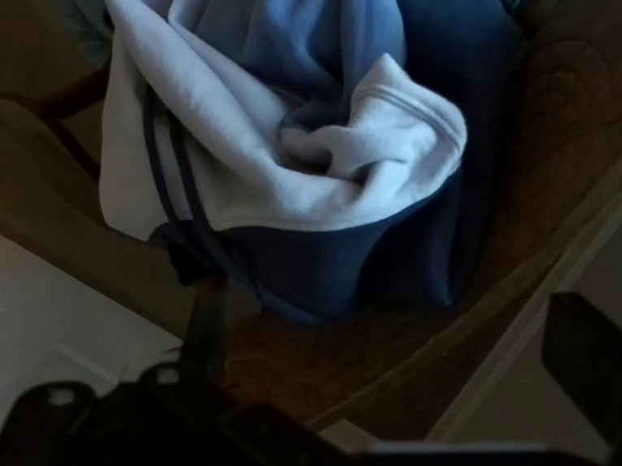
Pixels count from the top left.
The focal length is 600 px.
<question>What distance separates pixel <137, 204> from the camera (centimetres)? Round it. Number only.</question>
<answer>43</answer>
<question>camera distance: pixel <10, 376> less than pixel <330, 193>? Reply YES or NO.</question>
<answer>NO</answer>
<question>Measure the straight-line distance from pixel <10, 376> to pixel <330, 193>. [centimetres] Round it. Number only.</question>
<answer>105</answer>
<question>In three-dimensional space, how far apart are pixel <575, 425> and pixel <19, 250> (centimetres)? Round it. Number only.</question>
<answer>128</answer>
<question>Can you tell how far pixel <486, 168> is from the camera (centimetres)? Round it. Number only.</question>
<answer>36</answer>
